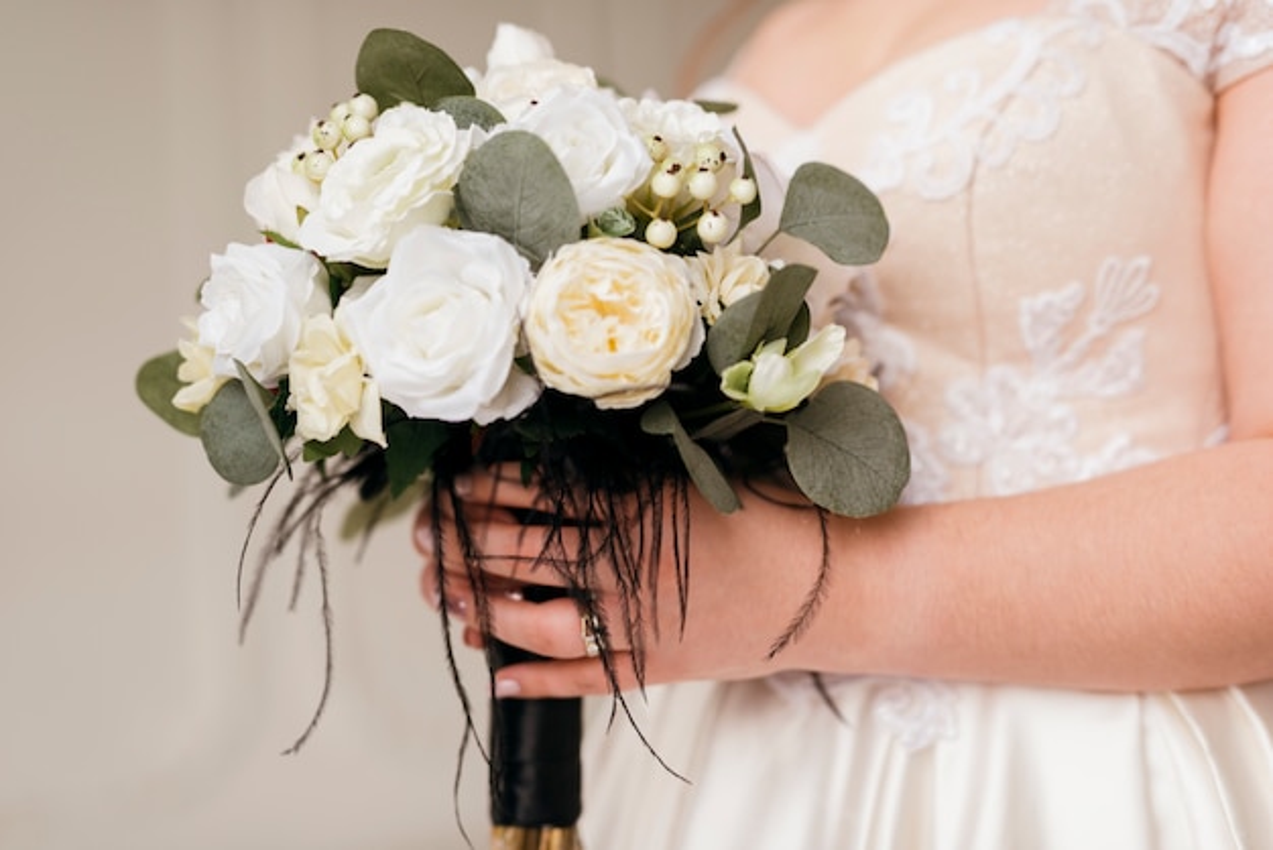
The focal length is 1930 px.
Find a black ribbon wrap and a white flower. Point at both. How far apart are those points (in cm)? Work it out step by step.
Black ribbon wrap: at (533, 751), depth ≈ 87.0 cm
White flower: at (446, 326), depth ≈ 71.4 cm
Offset in the image plane ≈ 18.5 cm
Depth offset = 87.0 − 71.4 = 15.6 cm
Straight-line distance = √(offset in the image plane² + depth offset²) = √(18.5² + 15.6²) = 24.2 cm
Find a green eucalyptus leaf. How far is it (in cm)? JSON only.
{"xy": [519, 196], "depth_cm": 73.4}
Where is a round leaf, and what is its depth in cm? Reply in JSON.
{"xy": [849, 450], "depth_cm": 76.7}
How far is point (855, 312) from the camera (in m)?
0.912
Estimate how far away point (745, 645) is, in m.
0.830
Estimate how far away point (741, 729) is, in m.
0.918
